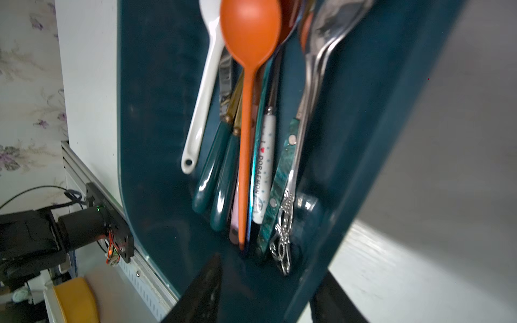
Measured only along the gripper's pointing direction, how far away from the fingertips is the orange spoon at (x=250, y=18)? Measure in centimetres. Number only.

6.9

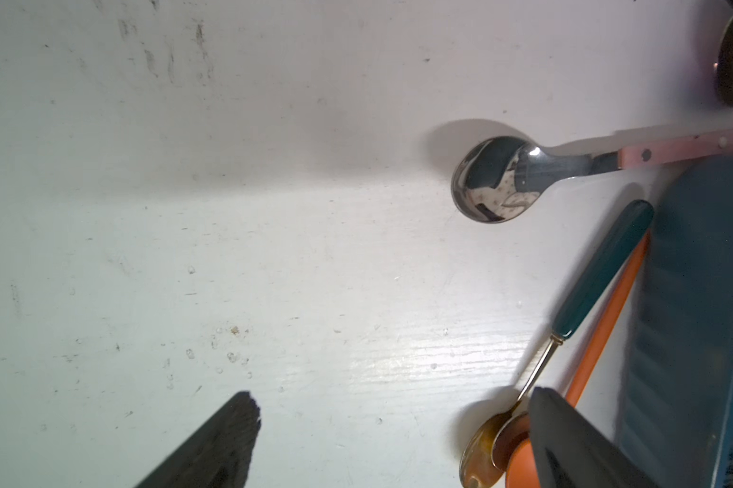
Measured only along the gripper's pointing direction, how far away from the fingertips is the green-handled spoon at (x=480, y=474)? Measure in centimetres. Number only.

4.7

